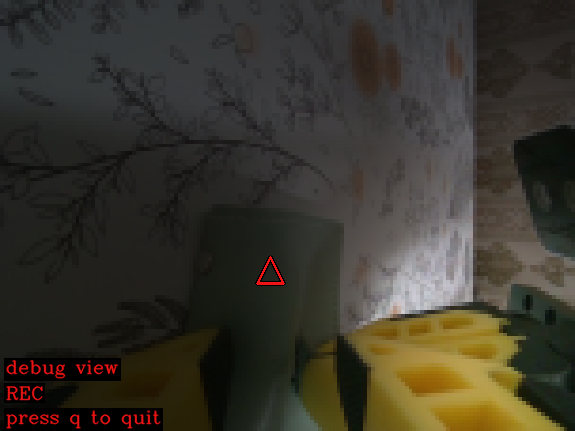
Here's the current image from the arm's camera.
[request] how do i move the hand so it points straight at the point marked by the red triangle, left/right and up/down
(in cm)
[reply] Left 0.8 cm, up 1.3 cm.
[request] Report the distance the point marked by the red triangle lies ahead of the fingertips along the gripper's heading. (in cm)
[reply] 1.6 cm.
